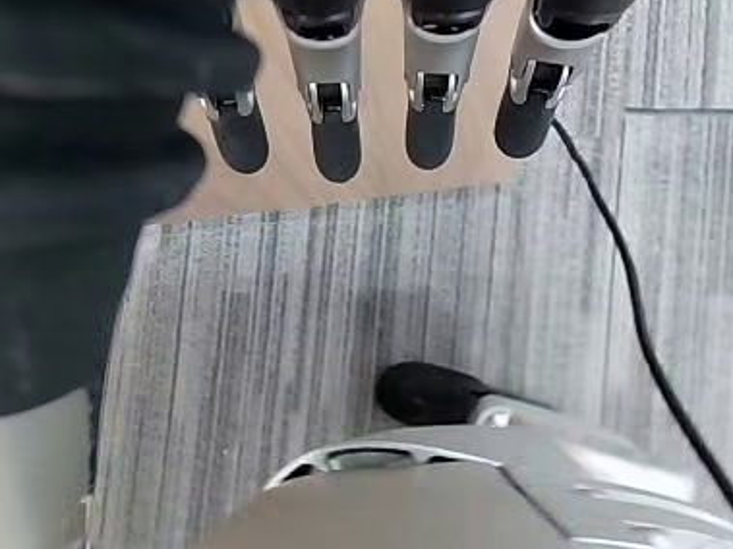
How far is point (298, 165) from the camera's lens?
0.479 m

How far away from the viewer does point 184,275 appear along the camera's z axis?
57.8 centimetres

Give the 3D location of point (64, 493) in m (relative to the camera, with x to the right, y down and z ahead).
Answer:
(-0.044, 0.032, 0.083)

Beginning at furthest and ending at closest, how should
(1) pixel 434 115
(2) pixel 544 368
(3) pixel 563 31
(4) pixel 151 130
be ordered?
(2) pixel 544 368, (1) pixel 434 115, (3) pixel 563 31, (4) pixel 151 130

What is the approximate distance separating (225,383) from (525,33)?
48.3 centimetres

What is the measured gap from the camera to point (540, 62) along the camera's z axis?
0.147 m

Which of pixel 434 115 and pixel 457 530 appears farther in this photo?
pixel 434 115

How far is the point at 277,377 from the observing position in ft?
1.837

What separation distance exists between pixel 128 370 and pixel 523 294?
378mm

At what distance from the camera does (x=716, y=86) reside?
22.29 inches

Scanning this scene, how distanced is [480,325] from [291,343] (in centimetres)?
17.4

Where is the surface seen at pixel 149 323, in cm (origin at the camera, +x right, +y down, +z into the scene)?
(-21.2, 4.8, 57.5)

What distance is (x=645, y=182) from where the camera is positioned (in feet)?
1.840

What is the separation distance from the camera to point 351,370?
0.557 metres

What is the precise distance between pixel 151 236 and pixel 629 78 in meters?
0.465

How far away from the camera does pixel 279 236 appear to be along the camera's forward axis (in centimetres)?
57.7

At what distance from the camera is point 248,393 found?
56.0 centimetres

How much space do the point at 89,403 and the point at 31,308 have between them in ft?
0.093

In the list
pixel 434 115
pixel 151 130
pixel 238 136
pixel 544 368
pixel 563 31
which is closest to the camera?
pixel 151 130

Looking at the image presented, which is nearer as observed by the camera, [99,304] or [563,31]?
[99,304]

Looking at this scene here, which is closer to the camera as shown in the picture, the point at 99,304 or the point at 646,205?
the point at 99,304

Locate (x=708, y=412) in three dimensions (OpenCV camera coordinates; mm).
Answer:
(284, 116, 533)

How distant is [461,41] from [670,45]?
1.674 ft
